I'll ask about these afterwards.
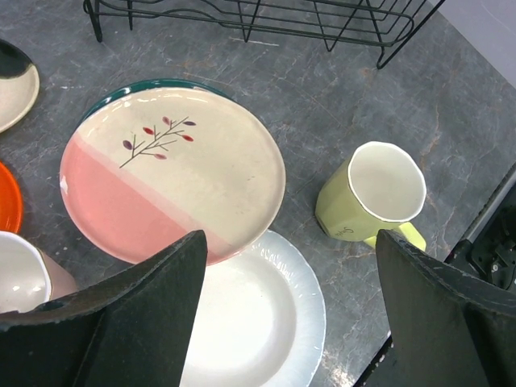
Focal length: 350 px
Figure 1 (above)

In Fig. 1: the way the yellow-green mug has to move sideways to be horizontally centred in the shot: left.
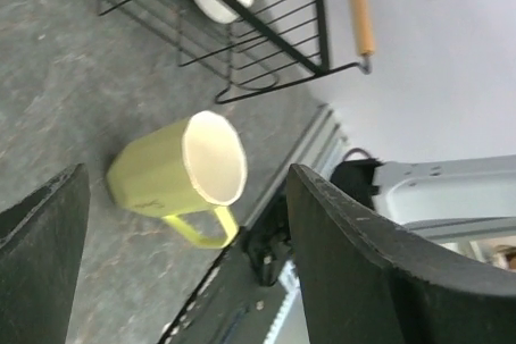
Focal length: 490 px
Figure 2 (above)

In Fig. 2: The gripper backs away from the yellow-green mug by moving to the right.
